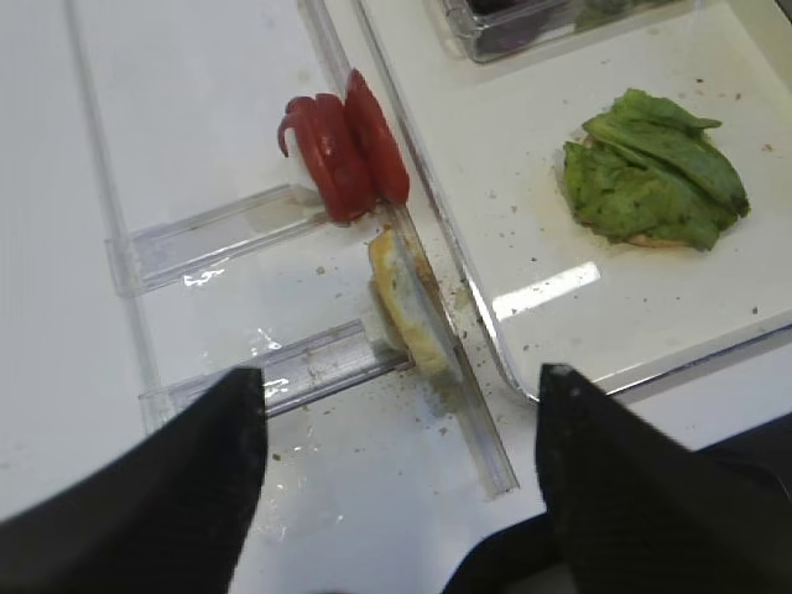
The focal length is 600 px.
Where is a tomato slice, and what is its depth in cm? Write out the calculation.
Pixel: (364, 114)
Endpoints: (348, 80), (403, 203)
Apparent size = √((403 - 348)² + (203 - 80)²) = 135 px
True size ≈ 7.8 cm
Depth = focal length × true size / apparent size = 600 × 7.8 / 135 = 34.7 cm
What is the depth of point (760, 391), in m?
0.338
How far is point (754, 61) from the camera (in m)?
0.403
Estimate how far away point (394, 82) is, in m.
0.413
